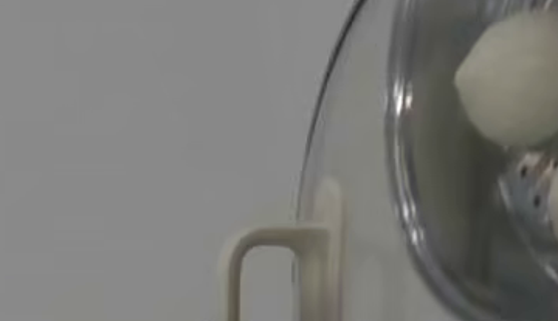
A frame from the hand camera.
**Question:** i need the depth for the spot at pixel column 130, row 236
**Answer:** Somewhere near 52.3 cm.

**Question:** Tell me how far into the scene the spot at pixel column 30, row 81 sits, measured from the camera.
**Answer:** 54.4 cm or so.

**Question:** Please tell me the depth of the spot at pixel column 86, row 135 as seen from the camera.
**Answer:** Approximately 54.1 cm.

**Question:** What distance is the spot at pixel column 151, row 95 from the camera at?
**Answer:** The spot at pixel column 151, row 95 sits about 56.0 cm away.

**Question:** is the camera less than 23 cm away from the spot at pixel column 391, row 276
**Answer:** no

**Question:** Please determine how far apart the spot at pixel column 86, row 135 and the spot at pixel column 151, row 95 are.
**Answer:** The distance is about 8.4 cm.

